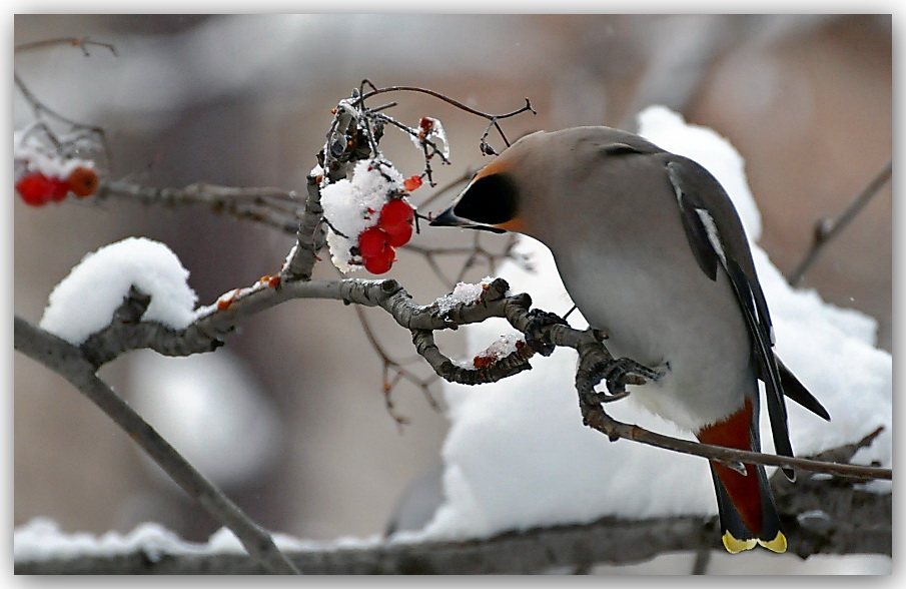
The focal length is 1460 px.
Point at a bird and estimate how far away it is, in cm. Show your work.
Position in the image: (655, 291)
Endpoints: (541, 132), (784, 550)
Apparent size = sqrt((784 - 541)^2 + (550 - 132)^2) = 484 px
Physical size ≈ 16.1 cm
Depth = focal length * physical size / apparent size = 1460 * 16.1 / 484 = 48.6 cm
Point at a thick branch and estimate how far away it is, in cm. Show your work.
Position in the image: (544, 549)
Endpoints: (21, 573), (886, 519)
Apparent size = sqrt((886 - 21)^2 + (573 - 519)^2) = 867 px
Physical size ≈ 34.8 cm
Depth = focal length * physical size / apparent size = 1460 * 34.8 / 867 = 58.6 cm
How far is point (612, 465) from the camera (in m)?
0.600
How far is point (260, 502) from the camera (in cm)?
87.5
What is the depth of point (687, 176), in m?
0.491
